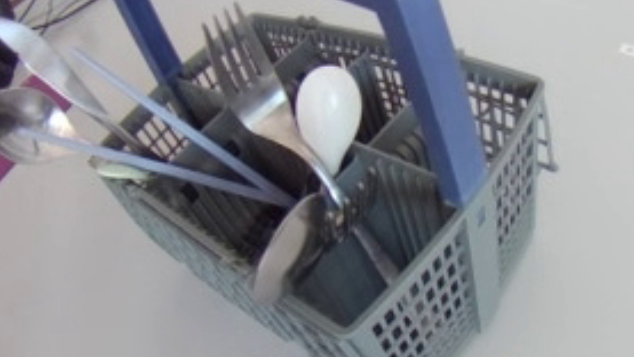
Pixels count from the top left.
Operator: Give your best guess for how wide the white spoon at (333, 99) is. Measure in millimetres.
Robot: 30
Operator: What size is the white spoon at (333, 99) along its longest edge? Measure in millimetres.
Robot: 47
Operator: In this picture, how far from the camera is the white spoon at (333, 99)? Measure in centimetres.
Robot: 21.5
